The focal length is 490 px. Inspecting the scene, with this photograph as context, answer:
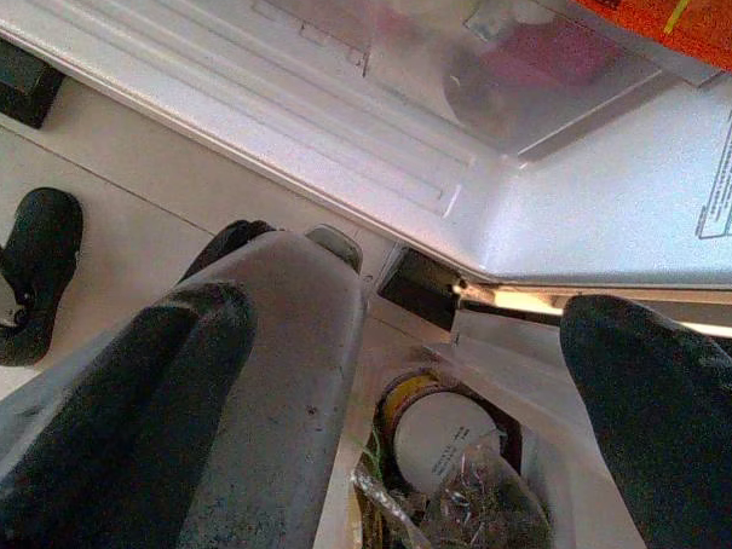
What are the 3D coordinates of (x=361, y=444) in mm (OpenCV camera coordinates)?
(-6, 212, 618)

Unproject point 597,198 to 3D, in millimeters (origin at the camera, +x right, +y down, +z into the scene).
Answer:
(158, -52, 334)

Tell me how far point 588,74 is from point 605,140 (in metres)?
0.05

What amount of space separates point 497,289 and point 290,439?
38.6 cm

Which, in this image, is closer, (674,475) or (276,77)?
(674,475)

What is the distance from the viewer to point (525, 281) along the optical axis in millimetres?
420

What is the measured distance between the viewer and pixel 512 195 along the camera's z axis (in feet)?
1.57

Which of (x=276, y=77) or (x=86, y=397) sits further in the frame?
(x=276, y=77)

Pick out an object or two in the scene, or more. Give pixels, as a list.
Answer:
- white-lidded tub [448, 437]

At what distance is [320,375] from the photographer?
0.436 feet

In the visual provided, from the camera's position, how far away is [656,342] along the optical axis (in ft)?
0.25

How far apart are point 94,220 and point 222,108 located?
236 millimetres

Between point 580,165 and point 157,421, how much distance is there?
374 millimetres

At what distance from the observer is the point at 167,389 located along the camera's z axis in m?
0.07

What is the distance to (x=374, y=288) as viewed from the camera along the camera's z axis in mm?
608

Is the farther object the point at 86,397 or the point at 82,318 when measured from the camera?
the point at 82,318

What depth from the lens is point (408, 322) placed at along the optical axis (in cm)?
61.3

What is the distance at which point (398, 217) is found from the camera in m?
0.49
